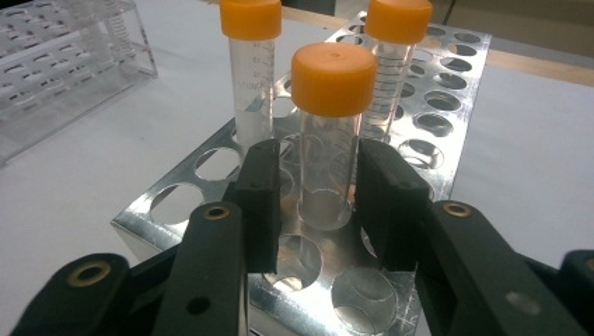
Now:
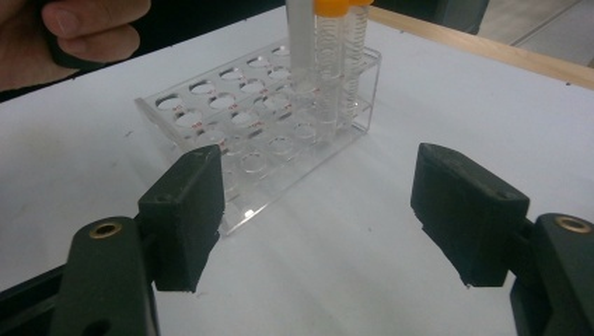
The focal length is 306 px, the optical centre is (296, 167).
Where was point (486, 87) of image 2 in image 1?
hidden
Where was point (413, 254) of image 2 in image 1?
[175, 147]
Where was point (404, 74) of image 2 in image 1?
[203, 34]
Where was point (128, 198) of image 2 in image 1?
out of view
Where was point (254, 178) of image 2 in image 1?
[17, 107]
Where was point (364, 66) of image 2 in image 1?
[120, 9]
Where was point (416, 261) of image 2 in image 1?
[176, 151]
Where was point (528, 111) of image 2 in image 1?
[293, 48]
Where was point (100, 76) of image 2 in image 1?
out of view
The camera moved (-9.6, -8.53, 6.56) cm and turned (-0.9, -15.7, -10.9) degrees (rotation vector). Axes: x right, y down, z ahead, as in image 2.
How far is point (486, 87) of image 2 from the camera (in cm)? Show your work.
Match in image 1: hidden, so can't triangulate
Estimated depth ~ 31.4 cm
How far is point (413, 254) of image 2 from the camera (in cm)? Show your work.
Match in image 1: (175, 147)
Lens distortion: small
Without the rotation = (175, 147) rotated by (0.9, 15.7, 10.9) degrees = (270, 130)
Shift in x = 270 - 413 = -143 px
Pixels from centre = 270 - 296 = -26 px
Depth = (focal length * move right - pixels from centre * move ahead) / shift = (306 * (-9.6) - (-26) * 6.56) / (-143) = (-2937.6 - (-170.56)) / (-143) = -2767.04 / (-143) = 19.3 cm
